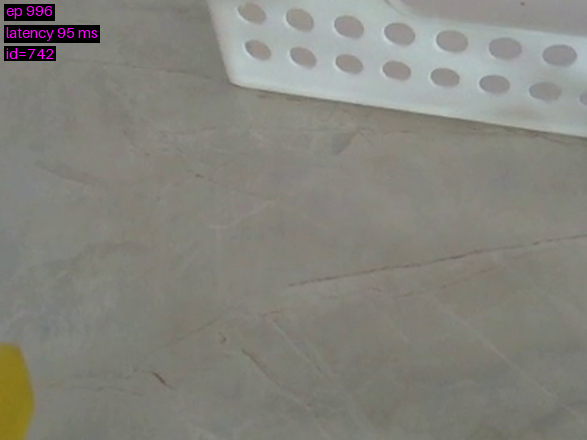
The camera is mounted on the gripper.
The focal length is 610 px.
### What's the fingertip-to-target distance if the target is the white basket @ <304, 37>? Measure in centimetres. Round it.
Looks like 11 cm.

